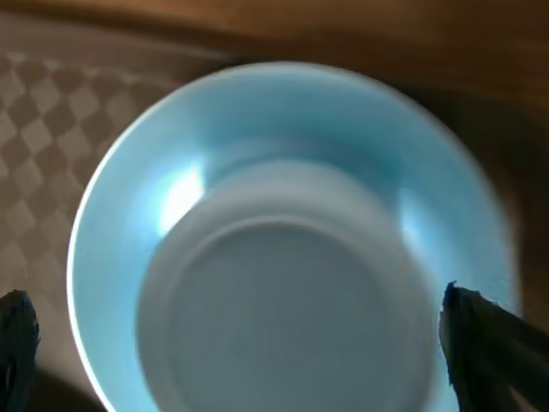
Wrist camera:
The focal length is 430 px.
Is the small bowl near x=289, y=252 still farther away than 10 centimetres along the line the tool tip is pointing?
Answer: No.
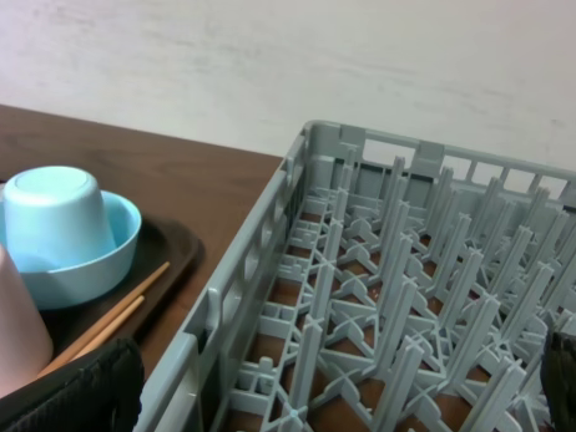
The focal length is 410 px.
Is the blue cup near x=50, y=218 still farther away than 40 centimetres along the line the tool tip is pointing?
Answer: No.
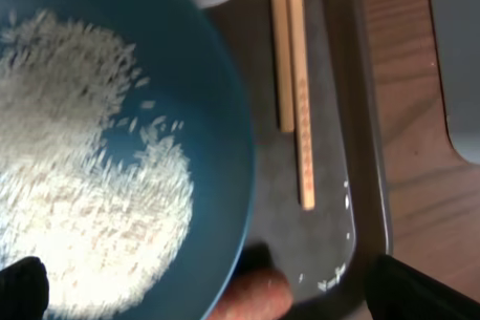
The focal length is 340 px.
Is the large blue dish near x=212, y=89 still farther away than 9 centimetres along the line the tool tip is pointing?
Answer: No.
